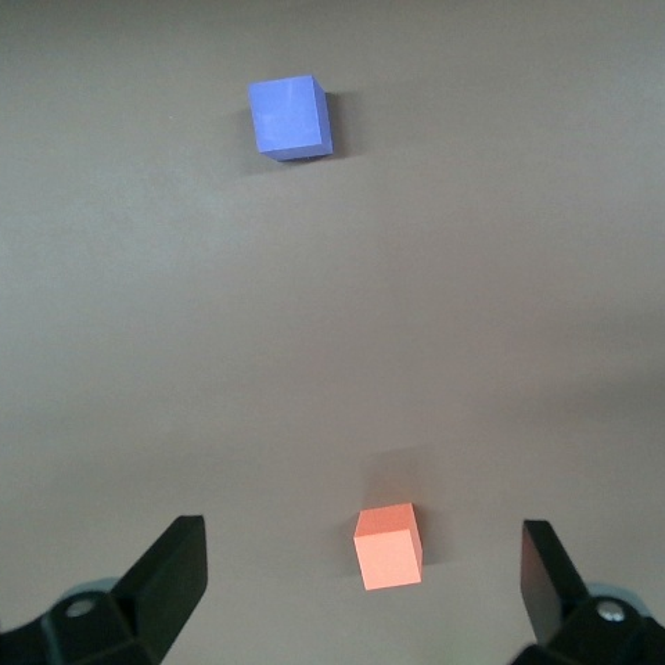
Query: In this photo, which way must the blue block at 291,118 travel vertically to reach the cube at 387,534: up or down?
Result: down
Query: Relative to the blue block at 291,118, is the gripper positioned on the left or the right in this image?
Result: right
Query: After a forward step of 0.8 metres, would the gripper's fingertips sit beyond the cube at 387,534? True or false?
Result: true
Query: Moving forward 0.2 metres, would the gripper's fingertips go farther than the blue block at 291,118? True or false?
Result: false
